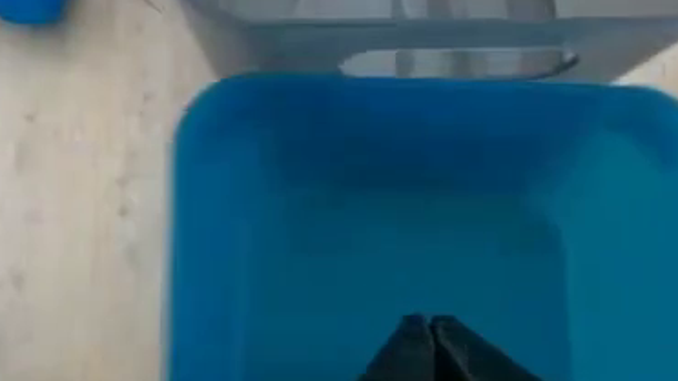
(1) For this image, determine the depth of the surface at (600, 325).
A: 0.08 meters
B: 0.06 meters
C: 0.12 meters
D: 0.18 meters
Solution: D: 0.18 meters
(2) Estimate how far the surface at (232, 203) lies from the surface at (102, 292) in the physical scene.
A: 0.03 meters
B: 0.05 meters
Solution: B: 0.05 meters
(3) How far off is the surface at (276, 370) from the surface at (600, 325)?
A: 0.10 meters
B: 0.06 meters
Solution: A: 0.10 meters
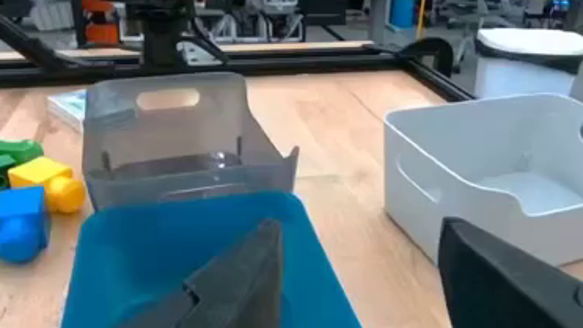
(4) For this image, determine the depth of the surface at (546, 231).
A: 0.33 meters
B: 0.60 meters
Solution: A: 0.33 meters
(5) Estimate how far the surface at (421, 167) lies from the surface at (263, 193) in the physical scene.
A: 0.19 meters
B: 0.12 meters
Solution: B: 0.12 meters
(6) How far off is the surface at (546, 231) from the surface at (113, 313)?
A: 0.14 meters
B: 1.10 meters
C: 0.28 meters
D: 0.55 meters
Solution: C: 0.28 meters
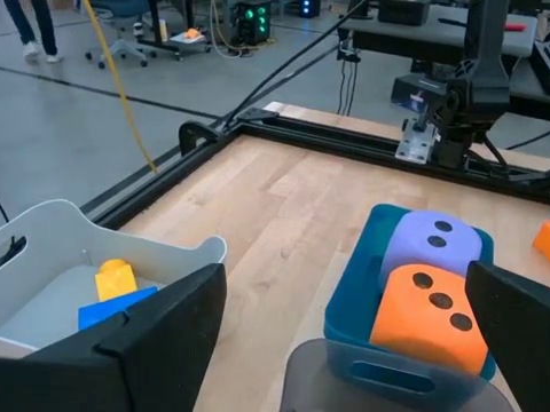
(7) For this image, determine the depth of the surface at (516, 284).
A: 0.05 meters
B: 0.14 meters
C: 0.08 meters
Solution: C: 0.08 meters
(8) Estimate how far the surface at (80, 311) lies from the surface at (37, 232) in the physical scene.
A: 0.06 meters
B: 0.09 meters
Solution: B: 0.09 meters
(9) How far off is the surface at (510, 211) from the surface at (178, 340)?
A: 0.56 meters
B: 0.30 meters
C: 0.08 meters
D: 0.16 meters
Solution: A: 0.56 meters
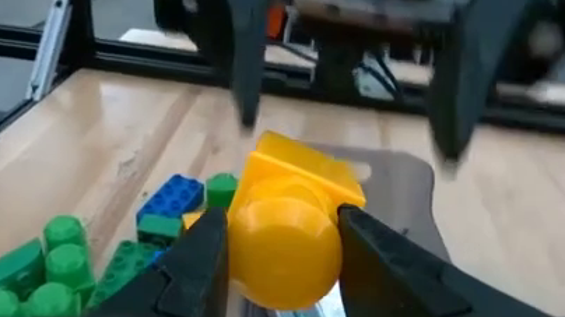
(10) For this image, determine the depth of the surface at (390, 144).
A: 0.95 meters
B: 2.89 meters
C: 0.54 meters
D: 1.66 meters
Solution: C: 0.54 meters
(11) Estimate how far the surface at (189, 25) lies from the surface at (76, 256) in the physical scene.
A: 0.04 meters
B: 0.11 meters
C: 0.06 meters
D: 0.18 meters
Solution: D: 0.18 meters
(12) How far off is the surface at (505, 214) from the surface at (390, 144)?
A: 0.07 meters
B: 0.14 meters
C: 0.04 meters
Solution: B: 0.14 meters
